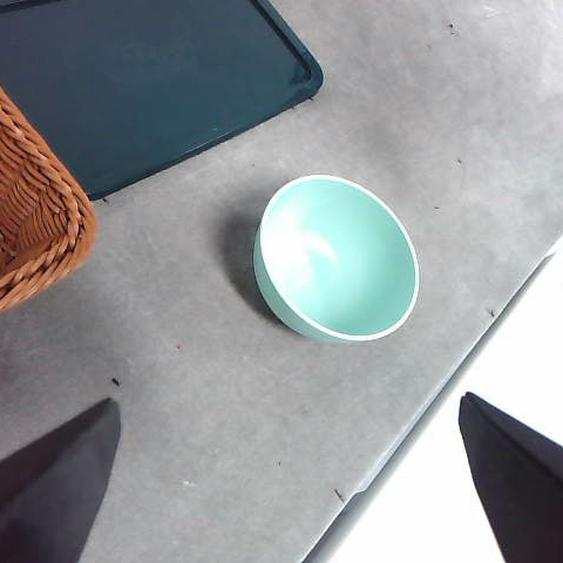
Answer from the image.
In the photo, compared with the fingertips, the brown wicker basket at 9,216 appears higher.
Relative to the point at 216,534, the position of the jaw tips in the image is higher.
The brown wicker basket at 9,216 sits 25 cm from the gripper's fingertips.
